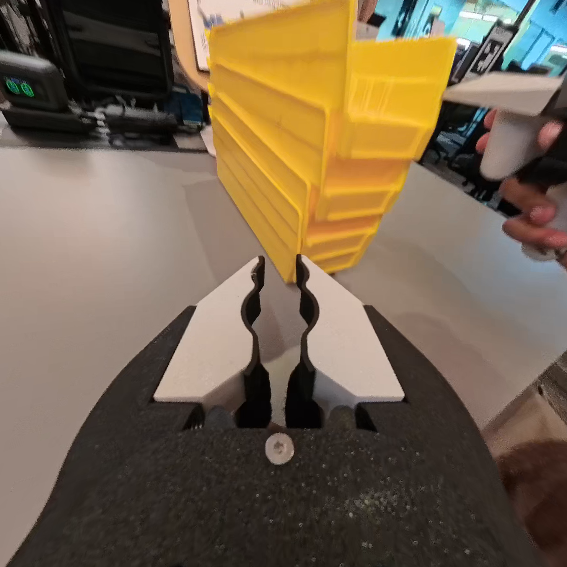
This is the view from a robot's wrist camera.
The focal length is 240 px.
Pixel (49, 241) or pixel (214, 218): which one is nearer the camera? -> Pixel (49, 241).
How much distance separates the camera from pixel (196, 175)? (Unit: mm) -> 417 mm.
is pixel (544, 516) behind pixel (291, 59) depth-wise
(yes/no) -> Yes.
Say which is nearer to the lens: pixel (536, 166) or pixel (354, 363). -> Pixel (354, 363).
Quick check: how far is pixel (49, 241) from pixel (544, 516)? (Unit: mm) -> 578 mm.
